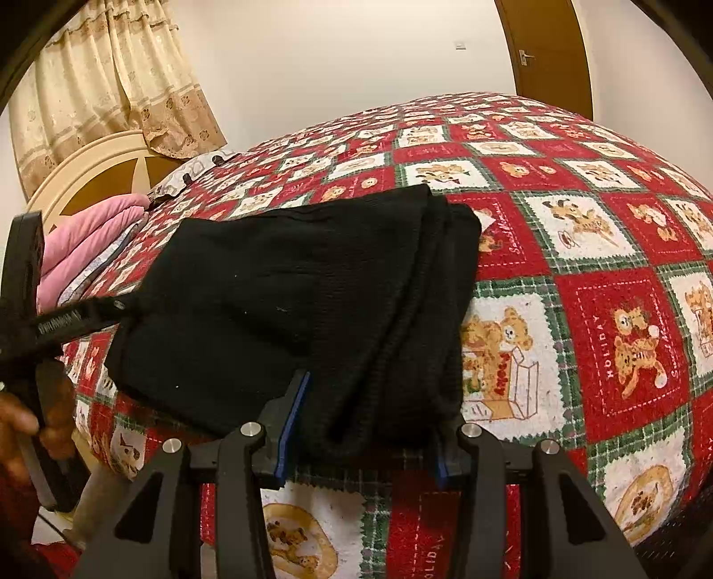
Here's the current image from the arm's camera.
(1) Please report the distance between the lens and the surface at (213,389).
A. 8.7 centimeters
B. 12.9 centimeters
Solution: B.
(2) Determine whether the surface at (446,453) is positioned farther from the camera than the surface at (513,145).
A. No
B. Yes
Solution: A.
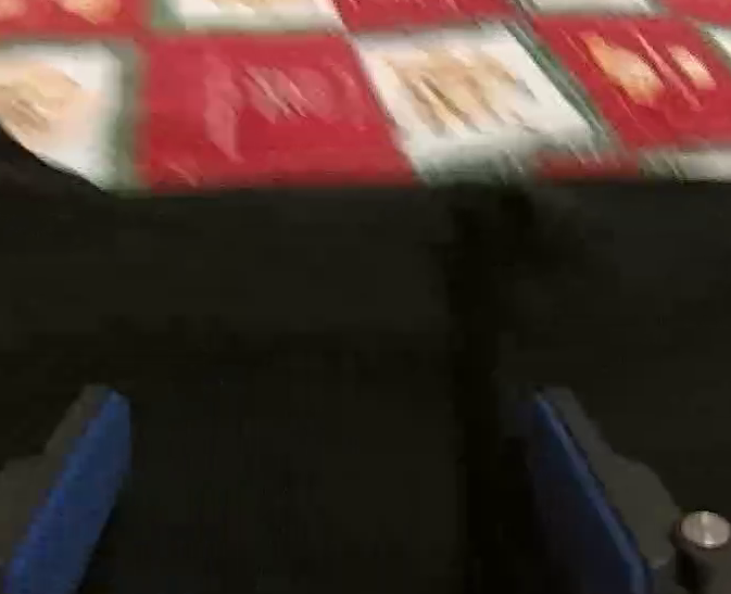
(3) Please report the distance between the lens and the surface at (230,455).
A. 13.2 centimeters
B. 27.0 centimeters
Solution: A.
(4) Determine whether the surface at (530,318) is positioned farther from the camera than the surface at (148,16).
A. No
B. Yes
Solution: A.
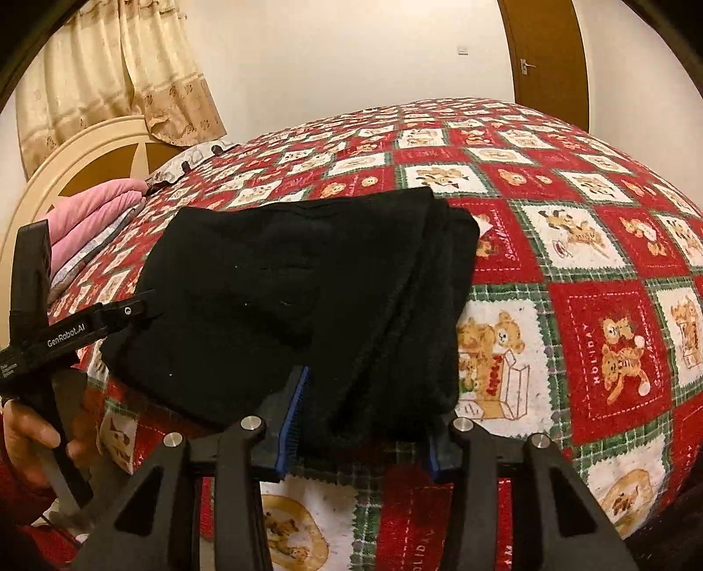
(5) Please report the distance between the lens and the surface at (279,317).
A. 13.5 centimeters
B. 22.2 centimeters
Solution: A.
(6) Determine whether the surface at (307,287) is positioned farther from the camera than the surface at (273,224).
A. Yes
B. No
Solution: B.
